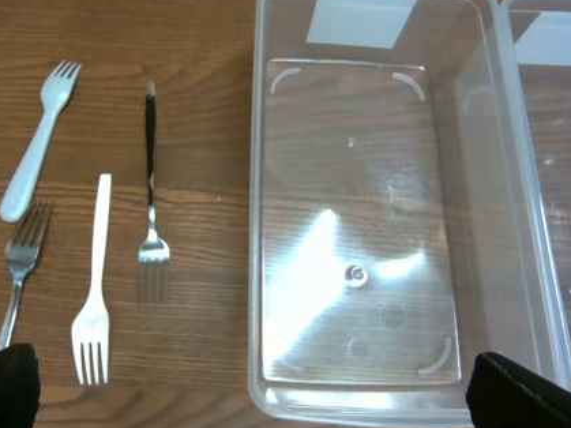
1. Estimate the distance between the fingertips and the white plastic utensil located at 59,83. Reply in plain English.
The distance from the fingertips to the white plastic utensil located at 59,83 is 377 mm.
